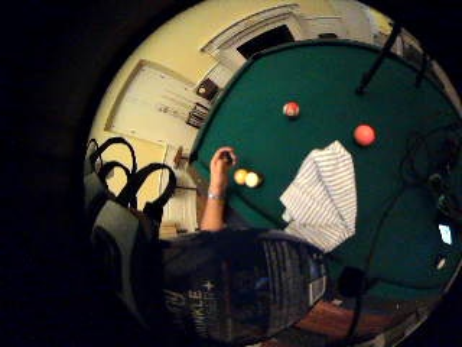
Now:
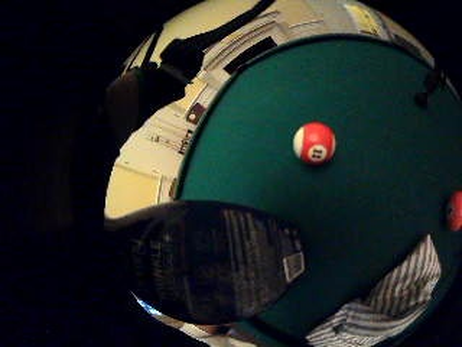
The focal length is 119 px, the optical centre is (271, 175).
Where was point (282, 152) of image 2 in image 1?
[279, 114]
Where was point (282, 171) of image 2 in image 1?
[277, 122]
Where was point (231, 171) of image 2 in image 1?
[250, 124]
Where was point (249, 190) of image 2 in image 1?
[260, 131]
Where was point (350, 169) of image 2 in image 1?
[305, 120]
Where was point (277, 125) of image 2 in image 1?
[278, 102]
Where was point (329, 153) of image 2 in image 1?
[295, 112]
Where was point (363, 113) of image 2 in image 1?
[318, 99]
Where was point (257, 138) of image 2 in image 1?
[267, 108]
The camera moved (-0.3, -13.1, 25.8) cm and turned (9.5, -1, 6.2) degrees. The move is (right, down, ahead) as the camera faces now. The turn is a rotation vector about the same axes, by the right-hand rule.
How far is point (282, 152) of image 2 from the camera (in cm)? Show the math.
In image 1: (279, 114)
Lens distortion: too large to triangulate
Estimated depth ≈ 22.3 cm
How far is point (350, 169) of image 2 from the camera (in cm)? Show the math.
In image 1: (305, 120)
Lens distortion: too large to triangulate
Estimated depth ≈ 14.3 cm
